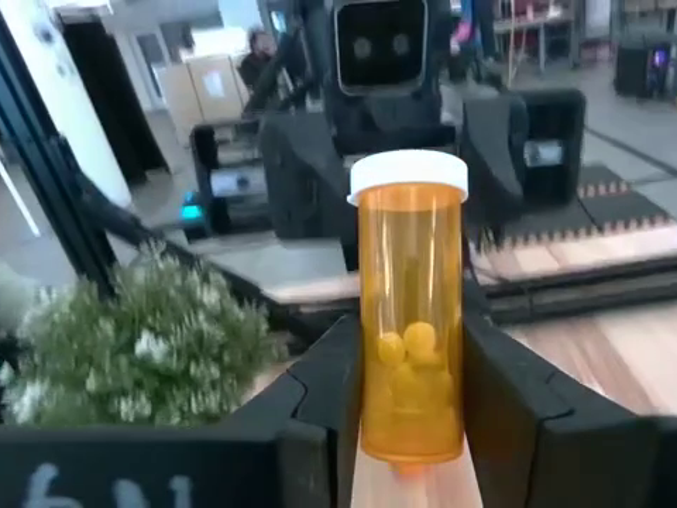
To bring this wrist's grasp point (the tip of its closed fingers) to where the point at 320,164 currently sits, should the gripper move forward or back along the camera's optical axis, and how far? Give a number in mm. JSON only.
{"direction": "forward", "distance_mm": 83}

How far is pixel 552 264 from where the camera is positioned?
0.61 metres

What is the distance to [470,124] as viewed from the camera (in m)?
0.19

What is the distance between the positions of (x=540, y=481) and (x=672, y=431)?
1.08 inches

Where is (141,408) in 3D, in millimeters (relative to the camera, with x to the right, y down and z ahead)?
(-126, 99, 297)

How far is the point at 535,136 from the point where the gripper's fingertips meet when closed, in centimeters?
15.2

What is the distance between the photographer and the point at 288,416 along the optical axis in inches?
2.38

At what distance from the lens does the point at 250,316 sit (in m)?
0.36

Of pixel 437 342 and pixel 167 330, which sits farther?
pixel 167 330

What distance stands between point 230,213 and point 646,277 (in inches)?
20.63

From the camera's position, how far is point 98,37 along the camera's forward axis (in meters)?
4.18

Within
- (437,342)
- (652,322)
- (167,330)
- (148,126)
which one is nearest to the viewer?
(437,342)

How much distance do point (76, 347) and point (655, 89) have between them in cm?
549.8

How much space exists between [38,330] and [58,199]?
19.4cm

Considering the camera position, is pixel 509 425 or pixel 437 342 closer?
pixel 509 425

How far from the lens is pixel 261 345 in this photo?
0.36 m

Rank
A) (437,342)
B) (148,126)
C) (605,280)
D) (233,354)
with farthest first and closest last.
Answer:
(148,126) > (605,280) > (233,354) > (437,342)

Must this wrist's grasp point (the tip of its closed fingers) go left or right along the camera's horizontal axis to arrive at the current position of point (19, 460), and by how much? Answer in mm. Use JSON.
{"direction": "left", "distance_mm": 41}

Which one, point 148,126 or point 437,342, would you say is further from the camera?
point 148,126

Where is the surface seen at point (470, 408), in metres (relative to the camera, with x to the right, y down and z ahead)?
(0.026, 0.030, 0.088)

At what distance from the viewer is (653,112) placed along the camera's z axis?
13.248 feet

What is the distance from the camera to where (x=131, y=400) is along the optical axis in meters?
0.30

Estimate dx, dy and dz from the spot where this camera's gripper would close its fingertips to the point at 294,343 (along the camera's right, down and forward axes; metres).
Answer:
(-0.068, 0.087, 0.435)

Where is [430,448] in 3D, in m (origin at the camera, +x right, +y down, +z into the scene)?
(0.018, 0.038, 0.089)

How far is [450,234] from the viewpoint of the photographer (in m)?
0.09

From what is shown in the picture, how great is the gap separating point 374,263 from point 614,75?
6072 millimetres

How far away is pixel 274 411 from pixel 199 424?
272 millimetres
